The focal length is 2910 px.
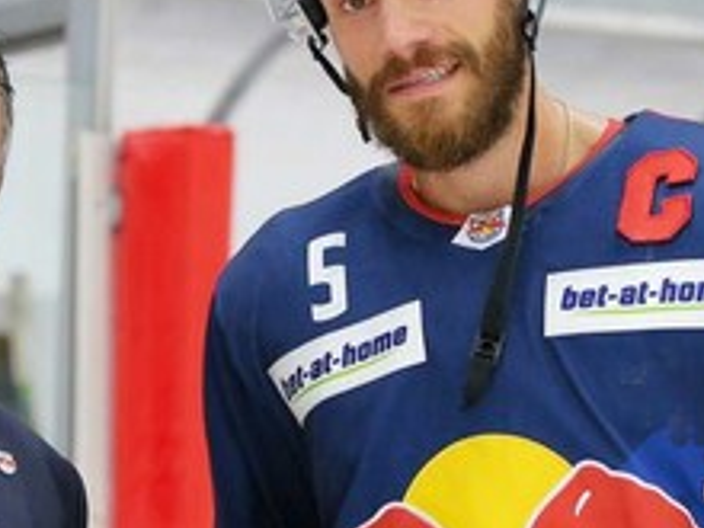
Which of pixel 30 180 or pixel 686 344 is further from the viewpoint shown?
pixel 30 180

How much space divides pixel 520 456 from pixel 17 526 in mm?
360

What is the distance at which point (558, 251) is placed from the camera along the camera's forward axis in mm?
2088

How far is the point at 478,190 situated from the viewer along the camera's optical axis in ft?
6.98

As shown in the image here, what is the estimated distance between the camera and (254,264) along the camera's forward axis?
7.36 ft

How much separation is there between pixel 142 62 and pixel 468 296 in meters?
3.15

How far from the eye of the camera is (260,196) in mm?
5018

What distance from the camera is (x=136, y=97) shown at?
5.24 m

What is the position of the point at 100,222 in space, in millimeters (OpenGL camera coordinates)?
(-359, 59, -4162)

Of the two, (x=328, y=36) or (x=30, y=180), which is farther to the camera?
(x=30, y=180)

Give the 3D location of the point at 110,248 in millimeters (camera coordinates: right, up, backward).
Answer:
(-346, 23, -4173)

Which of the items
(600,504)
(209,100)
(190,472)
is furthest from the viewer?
(209,100)

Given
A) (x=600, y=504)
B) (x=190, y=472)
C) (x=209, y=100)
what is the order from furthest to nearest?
(x=209, y=100), (x=190, y=472), (x=600, y=504)

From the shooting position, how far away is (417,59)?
211cm

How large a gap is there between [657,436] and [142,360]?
7.02ft

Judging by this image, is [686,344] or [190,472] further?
[190,472]

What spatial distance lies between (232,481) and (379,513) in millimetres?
206

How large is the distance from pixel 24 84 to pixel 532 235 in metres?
2.28

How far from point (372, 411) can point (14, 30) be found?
2.30m

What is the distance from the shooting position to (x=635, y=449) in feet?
6.68

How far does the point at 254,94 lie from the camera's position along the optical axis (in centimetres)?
526

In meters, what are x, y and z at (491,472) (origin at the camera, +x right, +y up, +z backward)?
(0.10, -0.15, -2.07)

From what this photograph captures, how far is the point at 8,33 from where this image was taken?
14.2 feet
